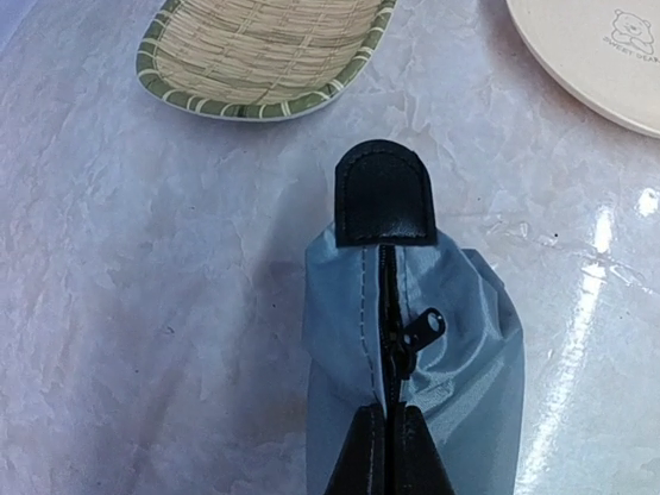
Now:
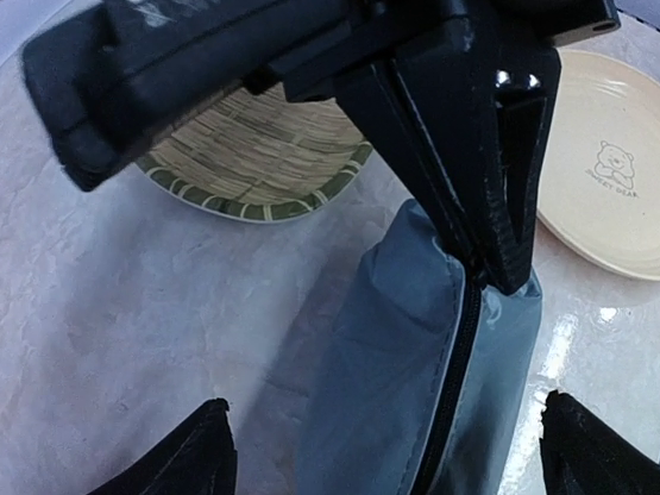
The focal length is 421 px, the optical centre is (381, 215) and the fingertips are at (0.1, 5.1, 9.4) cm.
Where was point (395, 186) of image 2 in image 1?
[411, 69]
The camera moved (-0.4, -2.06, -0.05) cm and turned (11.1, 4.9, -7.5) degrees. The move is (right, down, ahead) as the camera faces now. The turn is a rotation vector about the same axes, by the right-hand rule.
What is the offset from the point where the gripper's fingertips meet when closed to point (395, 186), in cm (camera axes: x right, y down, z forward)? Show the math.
Same point in image 1: (411, 69)
Lens distortion: too large to triangulate
Depth ~ 26.6 cm
Right of the camera = (x - centre x) * depth / focal length = (395 - 381) * 26.6 / 421 = 0.9 cm
Down from the camera = (y - centre y) * depth / focal length = (186 - 215) * 26.6 / 421 = -1.8 cm
Offset = (right, down, depth) - fingertips = (0.9, -1.8, 26.6) - (0.1, 5.1, 9.4) = (0.8, -6.9, 17.2) cm
If I closed now, would that point be between the fingertips? no
